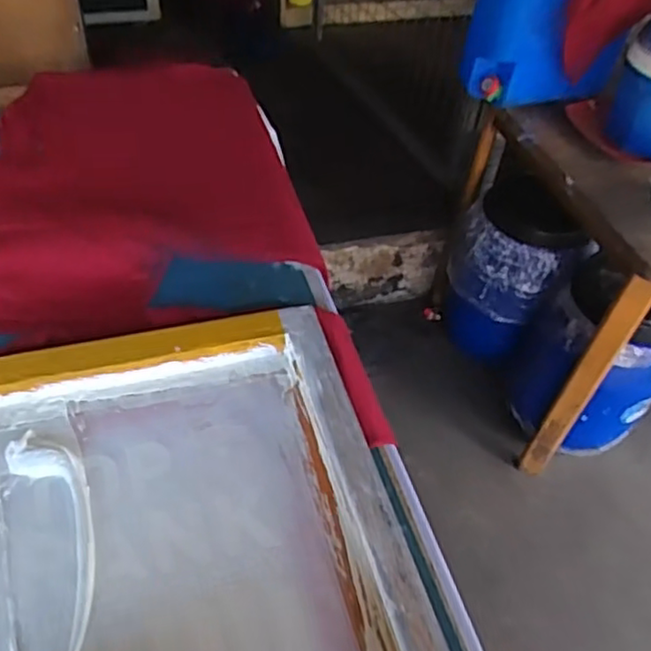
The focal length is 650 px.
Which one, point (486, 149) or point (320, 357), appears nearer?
point (320, 357)

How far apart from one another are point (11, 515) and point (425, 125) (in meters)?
1.823

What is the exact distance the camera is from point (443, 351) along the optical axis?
6.688 ft

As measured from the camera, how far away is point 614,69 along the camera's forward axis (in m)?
1.454

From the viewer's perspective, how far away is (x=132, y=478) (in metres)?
0.643

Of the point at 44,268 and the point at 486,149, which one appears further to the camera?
the point at 486,149

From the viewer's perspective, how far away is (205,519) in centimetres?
62.2

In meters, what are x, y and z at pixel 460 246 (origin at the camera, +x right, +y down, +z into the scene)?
(0.359, -0.204, 1.790)

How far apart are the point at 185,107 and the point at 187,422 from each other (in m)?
0.614

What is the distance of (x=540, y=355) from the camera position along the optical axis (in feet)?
5.335

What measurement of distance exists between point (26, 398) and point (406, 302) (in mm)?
1534

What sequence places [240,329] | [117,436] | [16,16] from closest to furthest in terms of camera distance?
1. [117,436]
2. [240,329]
3. [16,16]

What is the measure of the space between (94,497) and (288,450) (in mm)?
200

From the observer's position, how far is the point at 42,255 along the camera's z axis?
2.599ft

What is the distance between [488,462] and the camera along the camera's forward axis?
5.950ft

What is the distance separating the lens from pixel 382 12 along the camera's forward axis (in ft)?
7.351

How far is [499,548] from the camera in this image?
1731 millimetres

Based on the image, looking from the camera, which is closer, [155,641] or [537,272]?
[155,641]

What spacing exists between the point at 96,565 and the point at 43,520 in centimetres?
7.3

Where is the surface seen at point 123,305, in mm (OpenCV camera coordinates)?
(-246, -23, 787)

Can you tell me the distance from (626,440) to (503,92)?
3.167 feet

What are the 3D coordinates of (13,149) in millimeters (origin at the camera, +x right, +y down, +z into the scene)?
(-468, -260, 983)

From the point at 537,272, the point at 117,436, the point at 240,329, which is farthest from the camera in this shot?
the point at 537,272
